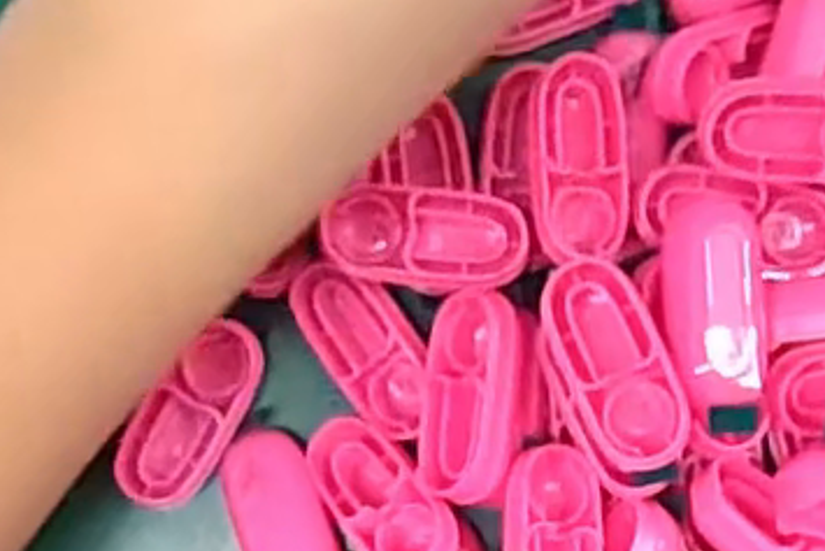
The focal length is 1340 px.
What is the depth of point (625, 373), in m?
0.205
